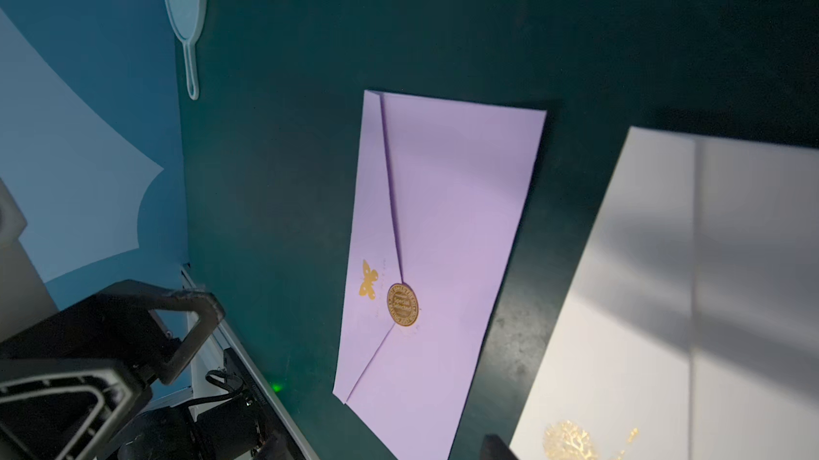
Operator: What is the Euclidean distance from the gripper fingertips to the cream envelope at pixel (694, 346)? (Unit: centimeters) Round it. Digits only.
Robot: 11
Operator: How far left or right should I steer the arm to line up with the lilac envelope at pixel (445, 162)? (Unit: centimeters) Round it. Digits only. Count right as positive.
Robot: +3
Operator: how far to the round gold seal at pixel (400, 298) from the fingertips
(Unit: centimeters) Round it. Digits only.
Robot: 12
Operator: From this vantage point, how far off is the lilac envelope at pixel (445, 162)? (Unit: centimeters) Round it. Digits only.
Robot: 16
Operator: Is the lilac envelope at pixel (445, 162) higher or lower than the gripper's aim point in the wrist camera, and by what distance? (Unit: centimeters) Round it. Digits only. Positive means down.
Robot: -6
